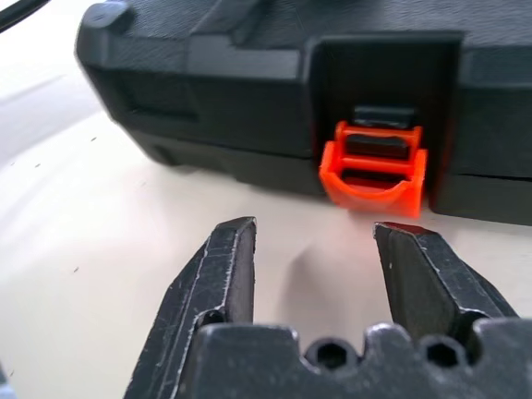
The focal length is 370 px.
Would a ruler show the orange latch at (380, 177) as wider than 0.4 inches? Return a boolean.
true

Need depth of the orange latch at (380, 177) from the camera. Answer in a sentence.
The depth of the orange latch at (380, 177) is 4.4 inches.

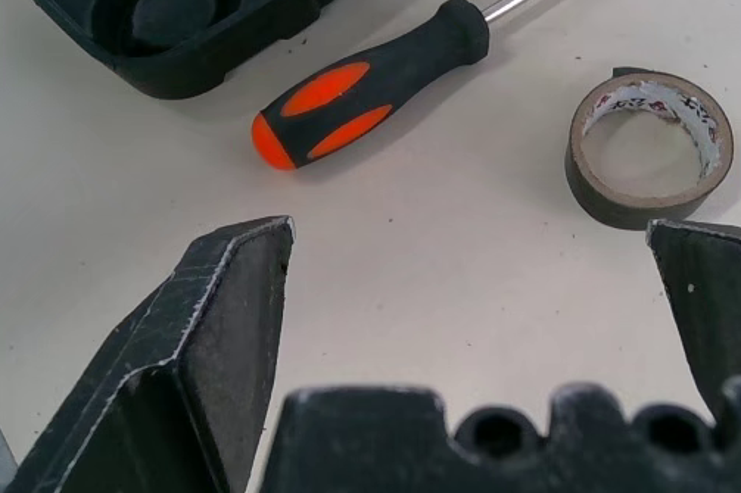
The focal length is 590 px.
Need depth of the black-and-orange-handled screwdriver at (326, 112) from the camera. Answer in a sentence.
The depth of the black-and-orange-handled screwdriver at (326, 112) is 7.8 inches.

